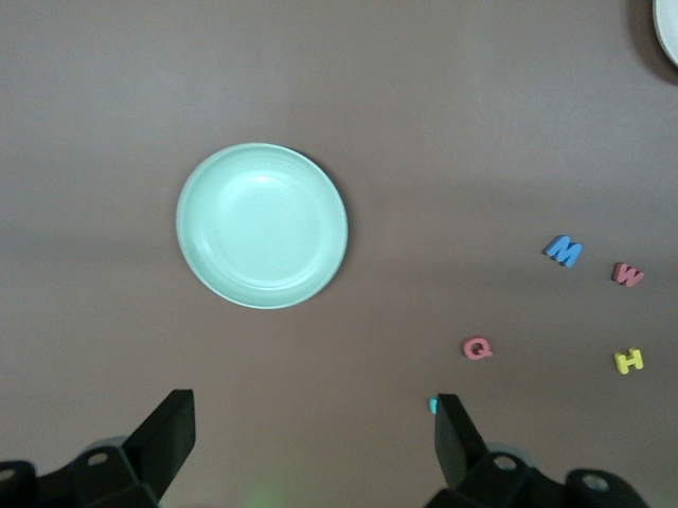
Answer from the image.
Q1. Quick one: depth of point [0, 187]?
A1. About 0.493 m.

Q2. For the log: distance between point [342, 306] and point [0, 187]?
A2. About 0.443 m.

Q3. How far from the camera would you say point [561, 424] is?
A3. About 0.598 m.

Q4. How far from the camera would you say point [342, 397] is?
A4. About 0.580 m.

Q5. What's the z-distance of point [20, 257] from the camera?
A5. About 0.518 m.

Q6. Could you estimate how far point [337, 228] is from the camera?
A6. About 0.492 m.

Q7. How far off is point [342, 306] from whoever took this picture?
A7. About 0.540 m.

